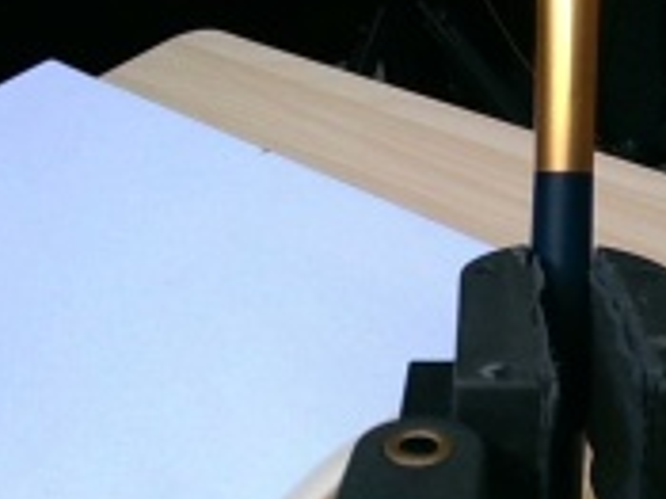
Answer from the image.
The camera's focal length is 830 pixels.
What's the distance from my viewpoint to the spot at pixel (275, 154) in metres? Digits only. 0.398
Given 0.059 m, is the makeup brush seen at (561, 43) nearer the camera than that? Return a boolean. False
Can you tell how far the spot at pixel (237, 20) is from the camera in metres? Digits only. 1.088
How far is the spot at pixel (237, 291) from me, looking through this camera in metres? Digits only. 0.329
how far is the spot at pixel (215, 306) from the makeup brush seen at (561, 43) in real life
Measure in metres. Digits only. 0.256
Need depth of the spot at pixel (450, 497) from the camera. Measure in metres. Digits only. 0.061
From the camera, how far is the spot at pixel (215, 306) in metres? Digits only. 0.326
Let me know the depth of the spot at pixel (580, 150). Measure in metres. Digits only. 0.084
